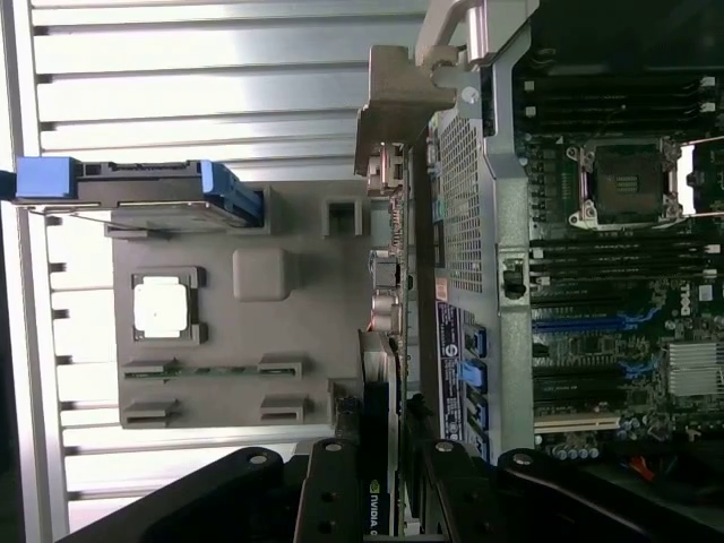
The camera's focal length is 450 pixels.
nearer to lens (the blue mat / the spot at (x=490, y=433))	not in this picture
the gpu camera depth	0.135 m
